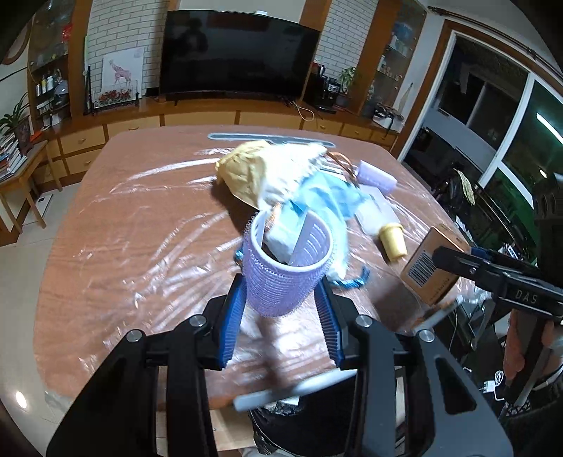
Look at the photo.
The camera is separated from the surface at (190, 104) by 131 cm.
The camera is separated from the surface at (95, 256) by 15 cm.
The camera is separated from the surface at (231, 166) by 21 cm.
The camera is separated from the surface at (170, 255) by 18 cm.
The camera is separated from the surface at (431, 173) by 240 cm.
